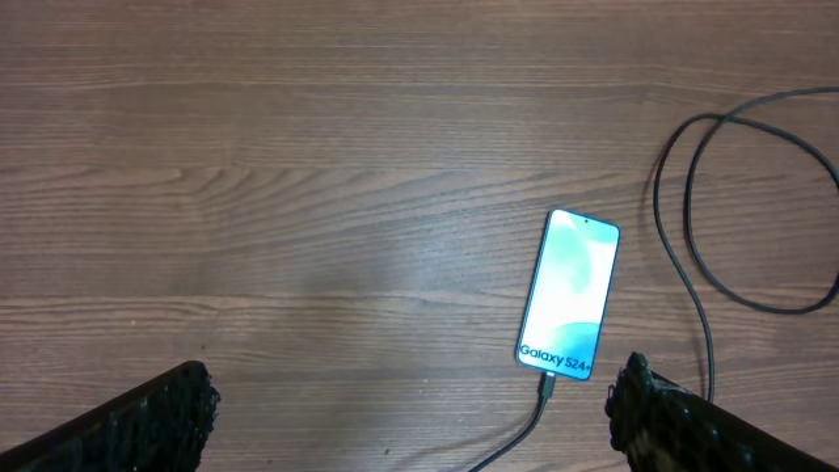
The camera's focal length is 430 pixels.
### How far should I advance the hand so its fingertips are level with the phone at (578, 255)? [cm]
30.2 cm

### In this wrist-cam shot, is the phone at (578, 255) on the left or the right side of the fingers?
right

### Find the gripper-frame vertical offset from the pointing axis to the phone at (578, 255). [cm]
down 13.0 cm

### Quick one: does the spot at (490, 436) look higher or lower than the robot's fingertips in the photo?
lower

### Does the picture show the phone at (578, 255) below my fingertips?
no

